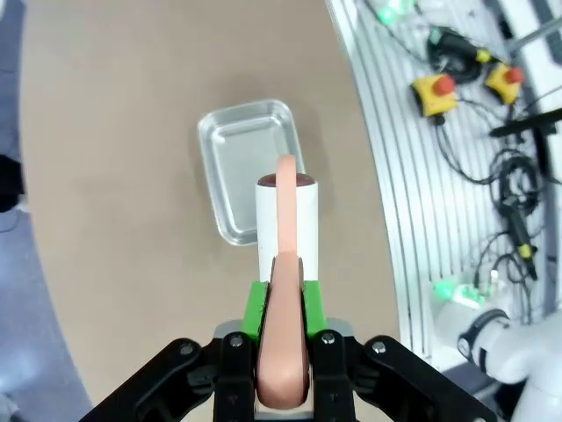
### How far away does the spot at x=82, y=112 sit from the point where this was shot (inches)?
The depth is 17.5 in.

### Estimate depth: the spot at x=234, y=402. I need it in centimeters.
I'd say 7.9 cm.

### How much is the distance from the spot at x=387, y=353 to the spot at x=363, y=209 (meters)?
~0.399 m

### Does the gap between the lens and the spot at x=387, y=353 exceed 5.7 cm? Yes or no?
yes

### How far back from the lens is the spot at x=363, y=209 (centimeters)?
Somewhere near 48.2 cm.

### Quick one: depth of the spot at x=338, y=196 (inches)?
Roughly 18.8 in.

